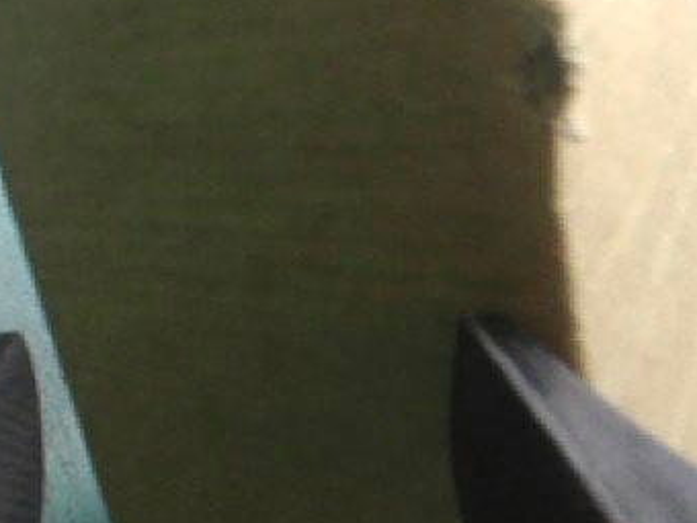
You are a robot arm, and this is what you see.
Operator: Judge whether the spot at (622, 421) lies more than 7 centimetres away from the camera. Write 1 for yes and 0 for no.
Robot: 1
